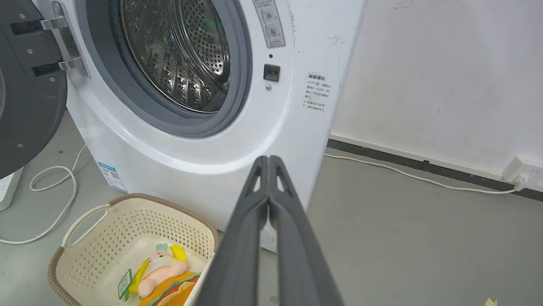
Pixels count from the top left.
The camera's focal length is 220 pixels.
Seen from the camera, the spot at 24,160 lies at a depth of 42.4 cm.
The real-world distance between the spot at 305,37 and the spot at 440,172 is approximately 88.6 cm.
distance from the spot at 404,20 to the spot at 88,20 is roughly 77.1 cm
The distance from the camera to the spot at 61,70 is 40.5 cm.
As far as I can tell, the spot at 305,37 is 25.3 cm from the camera.
Comparing the spot at 410,103 with the spot at 404,20, the object at greater depth is the spot at 410,103.
